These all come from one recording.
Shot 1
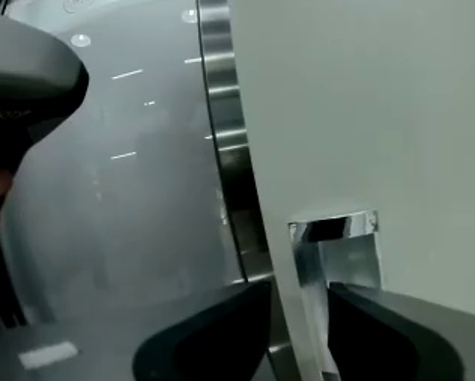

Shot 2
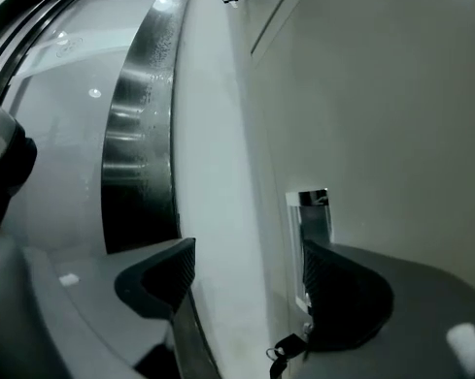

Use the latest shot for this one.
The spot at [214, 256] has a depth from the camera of 6.1 in.
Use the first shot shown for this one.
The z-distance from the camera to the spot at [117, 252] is 20.7 in.
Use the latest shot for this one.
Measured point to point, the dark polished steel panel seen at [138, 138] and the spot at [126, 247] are 4.3 in apart.
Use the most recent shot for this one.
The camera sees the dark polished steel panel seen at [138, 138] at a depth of 5.2 in.
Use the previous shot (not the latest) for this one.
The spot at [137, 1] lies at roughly 20.0 in from the camera.
